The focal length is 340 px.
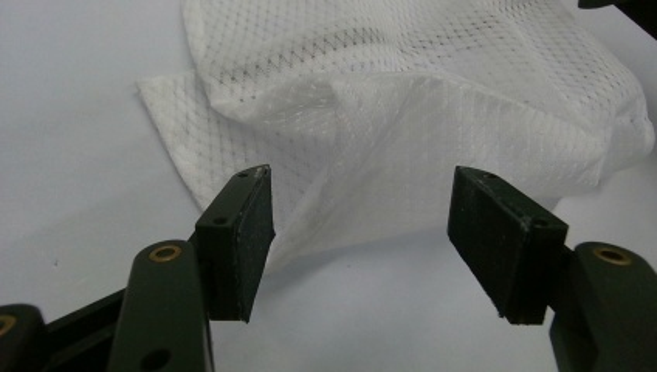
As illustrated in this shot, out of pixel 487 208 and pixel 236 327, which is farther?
pixel 236 327

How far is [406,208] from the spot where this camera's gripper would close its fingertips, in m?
0.077

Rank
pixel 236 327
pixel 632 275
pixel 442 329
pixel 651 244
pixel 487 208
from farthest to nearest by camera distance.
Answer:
pixel 651 244 > pixel 442 329 > pixel 236 327 > pixel 487 208 > pixel 632 275

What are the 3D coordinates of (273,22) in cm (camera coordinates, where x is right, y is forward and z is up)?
(-3.6, 21.8, 10.6)

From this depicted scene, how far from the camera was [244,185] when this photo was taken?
92mm

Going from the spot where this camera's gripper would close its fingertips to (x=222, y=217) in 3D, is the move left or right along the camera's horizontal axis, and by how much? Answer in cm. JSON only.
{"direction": "left", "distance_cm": 3.3}

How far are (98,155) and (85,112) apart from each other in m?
0.025

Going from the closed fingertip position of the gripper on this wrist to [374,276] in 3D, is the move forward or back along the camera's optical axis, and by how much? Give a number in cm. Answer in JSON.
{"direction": "forward", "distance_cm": 5.2}

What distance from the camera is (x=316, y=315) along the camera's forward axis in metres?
0.147

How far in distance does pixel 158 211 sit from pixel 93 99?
0.066 m

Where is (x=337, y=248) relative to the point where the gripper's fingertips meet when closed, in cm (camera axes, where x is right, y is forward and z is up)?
(-0.6, 5.2, -2.9)

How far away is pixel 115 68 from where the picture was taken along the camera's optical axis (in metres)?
0.171

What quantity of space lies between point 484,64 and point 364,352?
225 mm

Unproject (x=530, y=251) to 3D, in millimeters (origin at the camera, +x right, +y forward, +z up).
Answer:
(43, 71, -14)

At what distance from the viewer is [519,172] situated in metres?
0.209

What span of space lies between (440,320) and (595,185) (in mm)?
173

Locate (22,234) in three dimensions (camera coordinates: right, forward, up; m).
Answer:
(-0.117, 0.128, -0.019)

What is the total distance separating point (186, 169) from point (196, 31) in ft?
0.303

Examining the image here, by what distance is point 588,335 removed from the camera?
60mm

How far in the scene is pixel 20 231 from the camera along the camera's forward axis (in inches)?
5.03

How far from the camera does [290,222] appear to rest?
0.511ft

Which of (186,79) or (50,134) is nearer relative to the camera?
(50,134)

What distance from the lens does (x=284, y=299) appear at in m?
0.146

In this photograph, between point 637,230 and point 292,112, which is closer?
point 292,112

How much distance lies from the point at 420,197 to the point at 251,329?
108mm

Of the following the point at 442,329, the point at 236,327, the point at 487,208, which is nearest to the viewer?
the point at 487,208

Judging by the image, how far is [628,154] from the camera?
0.263 metres
